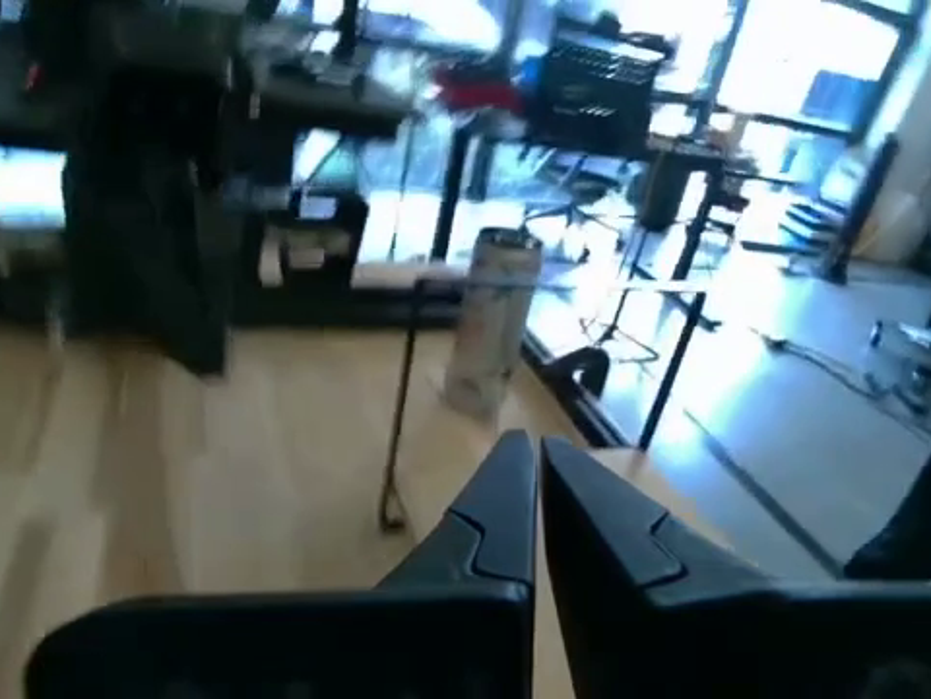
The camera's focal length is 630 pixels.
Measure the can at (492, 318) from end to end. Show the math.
True size: about 16.3 cm
Edge pixels: (469, 413), (514, 230)
Size in pixels = sqrt((514 - 469)^2 + (413 - 230)^2) = 188 px
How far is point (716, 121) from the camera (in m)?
3.260
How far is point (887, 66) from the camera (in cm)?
438.9
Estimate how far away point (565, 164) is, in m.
3.672
